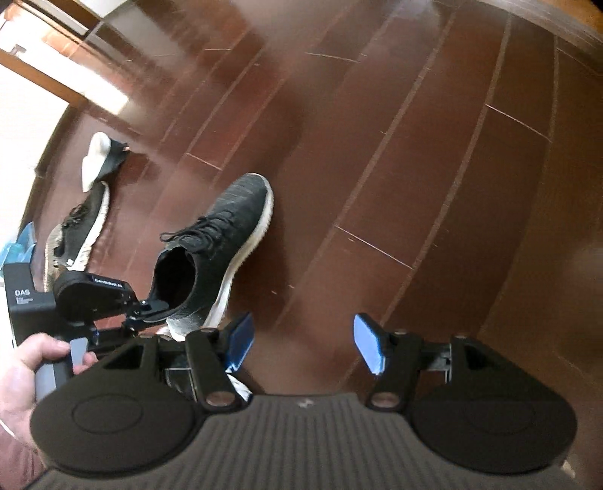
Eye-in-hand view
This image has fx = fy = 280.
**Estimate how far from the lens the spot at (207, 468) is. Report lengths in cm.**
3.7 centimeters

**Which of these two is further from the camera: the spot at (363, 67), the spot at (457, 75)?**
the spot at (363, 67)

**Where in the image do you see the reddish-brown wooden plank floor, and how far from the camera (in cm)?**
(433, 158), 31.4 centimeters

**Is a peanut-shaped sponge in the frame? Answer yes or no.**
no

